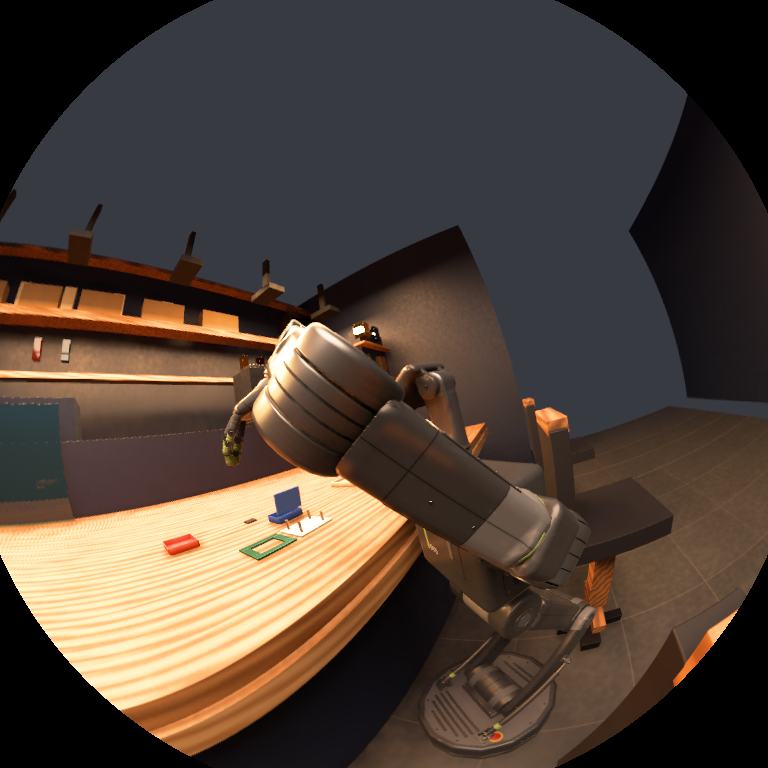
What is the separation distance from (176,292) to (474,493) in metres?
4.453

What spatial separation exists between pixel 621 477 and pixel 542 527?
3.195 m

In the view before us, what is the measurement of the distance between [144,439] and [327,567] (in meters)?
1.741

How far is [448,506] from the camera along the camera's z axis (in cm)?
17.4

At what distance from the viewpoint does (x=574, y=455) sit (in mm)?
1384

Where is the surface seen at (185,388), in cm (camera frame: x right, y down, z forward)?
(-277.2, 6.3, 278.2)

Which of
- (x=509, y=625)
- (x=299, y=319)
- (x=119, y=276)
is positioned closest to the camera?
(x=509, y=625)

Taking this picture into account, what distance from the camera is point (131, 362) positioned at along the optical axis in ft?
6.852

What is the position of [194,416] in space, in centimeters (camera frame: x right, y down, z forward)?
(-263.6, 45.2, 282.0)

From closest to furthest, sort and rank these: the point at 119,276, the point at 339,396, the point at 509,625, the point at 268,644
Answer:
the point at 339,396 < the point at 268,644 < the point at 509,625 < the point at 119,276

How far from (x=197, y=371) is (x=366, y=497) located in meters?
3.368

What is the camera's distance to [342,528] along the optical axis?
0.727 m

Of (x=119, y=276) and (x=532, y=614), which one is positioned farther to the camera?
(x=119, y=276)

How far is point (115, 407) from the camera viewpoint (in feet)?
5.907

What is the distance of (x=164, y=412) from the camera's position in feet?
7.953

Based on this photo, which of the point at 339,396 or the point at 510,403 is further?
the point at 510,403

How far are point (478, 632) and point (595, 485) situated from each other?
7.244ft

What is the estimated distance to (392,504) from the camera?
0.567ft

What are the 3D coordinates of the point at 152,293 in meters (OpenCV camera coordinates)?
(-3.374, -1.319, 2.424)

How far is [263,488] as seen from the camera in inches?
61.96

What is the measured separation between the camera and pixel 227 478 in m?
1.745

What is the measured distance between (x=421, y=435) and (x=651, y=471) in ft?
11.089

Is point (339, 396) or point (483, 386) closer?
point (339, 396)
